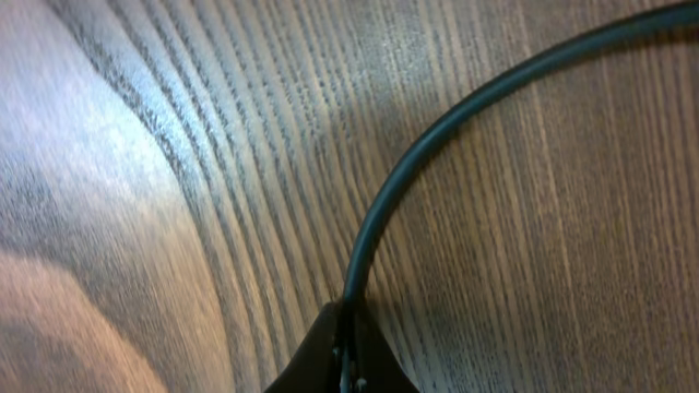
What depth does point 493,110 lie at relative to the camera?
8.7cm

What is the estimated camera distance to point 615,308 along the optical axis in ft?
0.306

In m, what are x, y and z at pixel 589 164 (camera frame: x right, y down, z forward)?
(0.059, -0.008, 0.087)

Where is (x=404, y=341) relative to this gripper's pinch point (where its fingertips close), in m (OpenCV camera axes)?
(0.016, 0.007, 0.005)

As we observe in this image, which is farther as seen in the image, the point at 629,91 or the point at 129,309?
the point at 129,309

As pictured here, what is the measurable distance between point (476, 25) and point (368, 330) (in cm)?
7.5

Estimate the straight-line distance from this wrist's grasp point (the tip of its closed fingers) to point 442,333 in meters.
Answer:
0.027

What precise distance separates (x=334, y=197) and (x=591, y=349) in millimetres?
82

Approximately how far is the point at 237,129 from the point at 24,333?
0.322 feet

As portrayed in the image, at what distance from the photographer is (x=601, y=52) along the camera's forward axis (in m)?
0.082

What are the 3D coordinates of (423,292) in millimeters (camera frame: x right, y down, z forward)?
(20, 26, 97)

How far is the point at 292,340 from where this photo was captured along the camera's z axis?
10.3 cm

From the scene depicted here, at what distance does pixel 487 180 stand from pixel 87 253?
0.381ft

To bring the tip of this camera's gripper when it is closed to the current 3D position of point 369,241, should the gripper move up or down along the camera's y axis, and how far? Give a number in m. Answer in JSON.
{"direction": "up", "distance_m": 0.022}

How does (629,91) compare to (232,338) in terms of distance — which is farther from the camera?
(232,338)

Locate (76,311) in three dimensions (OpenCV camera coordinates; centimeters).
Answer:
(-8.5, 3.5, 10.9)

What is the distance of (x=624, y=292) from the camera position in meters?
0.092

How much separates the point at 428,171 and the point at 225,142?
0.177 feet

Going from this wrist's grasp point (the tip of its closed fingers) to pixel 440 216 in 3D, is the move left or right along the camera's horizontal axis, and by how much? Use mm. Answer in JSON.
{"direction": "right", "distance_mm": 25}

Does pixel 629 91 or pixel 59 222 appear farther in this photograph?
pixel 59 222

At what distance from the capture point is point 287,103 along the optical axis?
91 millimetres

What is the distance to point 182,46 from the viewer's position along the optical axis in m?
0.091

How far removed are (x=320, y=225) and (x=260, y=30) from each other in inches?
2.06

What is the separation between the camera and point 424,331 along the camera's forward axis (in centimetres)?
9.9

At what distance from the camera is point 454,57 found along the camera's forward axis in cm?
8.6
